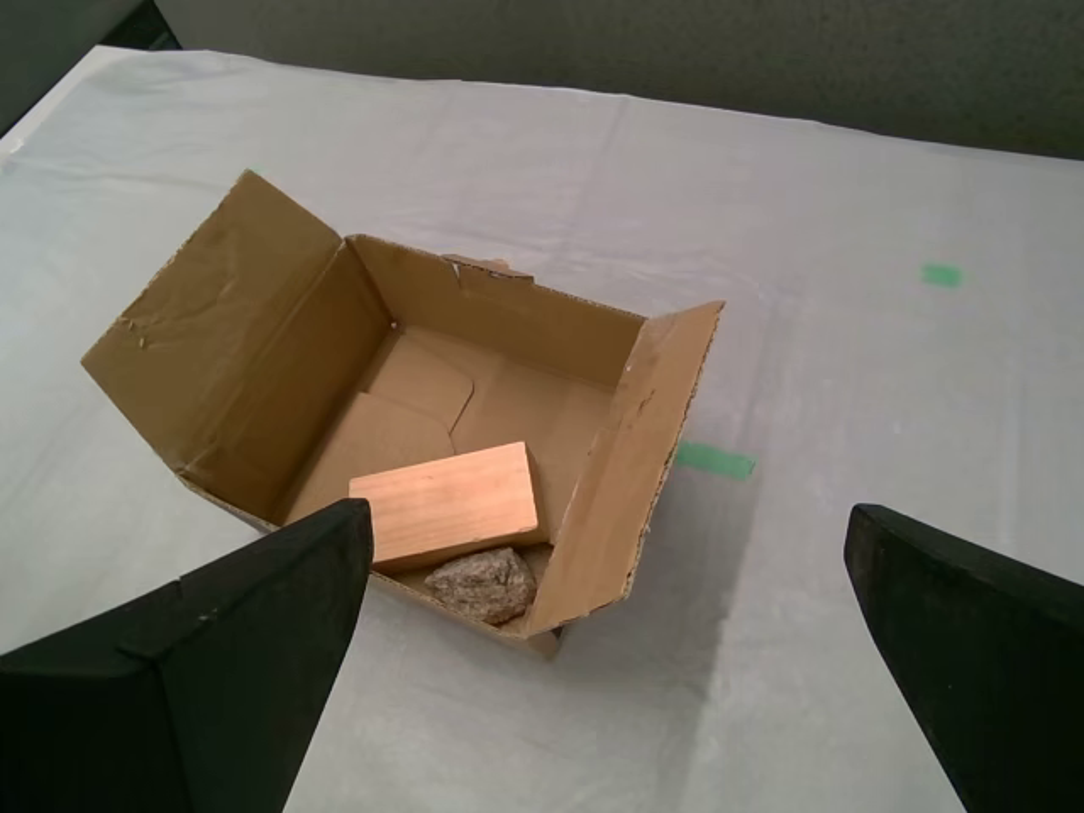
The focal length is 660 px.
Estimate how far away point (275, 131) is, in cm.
70.0
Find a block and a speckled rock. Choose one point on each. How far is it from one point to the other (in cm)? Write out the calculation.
Block: at (446, 508), depth ~ 42.1 cm
Speckled rock: at (486, 585), depth ~ 40.8 cm
Difference across the image ~ 5.3 cm
Depth difference = 42.1 - 40.8 = 1.3 cm
Straight-line distance = sqrt(difference across the image**2 + depth difference**2) = sqrt(5.3**2 + 1.3**2) = 5.5 cm
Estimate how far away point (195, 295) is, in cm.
38.3
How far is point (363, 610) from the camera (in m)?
0.436
